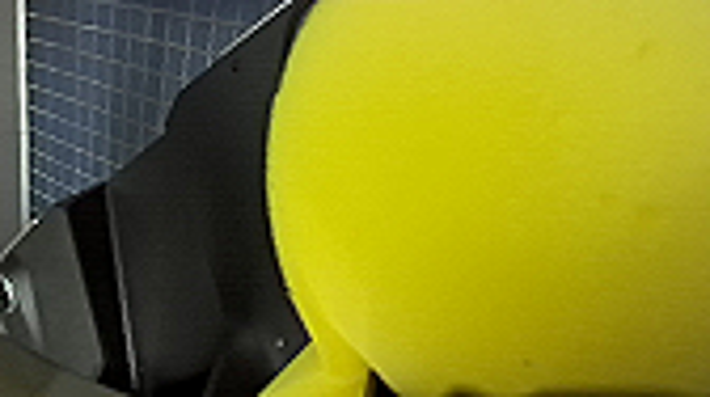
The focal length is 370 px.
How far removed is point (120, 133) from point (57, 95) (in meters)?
0.215

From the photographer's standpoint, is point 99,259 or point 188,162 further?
point 99,259

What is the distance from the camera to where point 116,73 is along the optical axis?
70.0cm

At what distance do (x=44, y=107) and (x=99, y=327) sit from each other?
0.713 metres

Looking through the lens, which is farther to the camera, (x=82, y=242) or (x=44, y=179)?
(x=44, y=179)

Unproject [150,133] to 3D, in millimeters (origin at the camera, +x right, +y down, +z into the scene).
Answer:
(-370, -131, 698)

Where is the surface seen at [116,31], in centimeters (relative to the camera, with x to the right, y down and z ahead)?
(-41.9, -31.2, 67.2)

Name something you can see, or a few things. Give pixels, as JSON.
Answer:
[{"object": "sponge", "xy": [496, 192]}]

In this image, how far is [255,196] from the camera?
0.897 feet

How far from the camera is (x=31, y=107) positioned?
0.861 m

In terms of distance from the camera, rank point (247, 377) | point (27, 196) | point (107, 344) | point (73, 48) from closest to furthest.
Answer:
1. point (247, 377)
2. point (107, 344)
3. point (73, 48)
4. point (27, 196)

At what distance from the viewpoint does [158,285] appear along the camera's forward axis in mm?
370

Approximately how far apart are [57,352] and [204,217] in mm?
293

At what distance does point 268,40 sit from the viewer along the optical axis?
247 millimetres

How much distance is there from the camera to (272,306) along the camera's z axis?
0.924 feet

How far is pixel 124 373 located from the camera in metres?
0.385

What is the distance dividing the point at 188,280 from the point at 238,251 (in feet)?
0.299

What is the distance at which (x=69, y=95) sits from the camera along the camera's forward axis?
783 millimetres
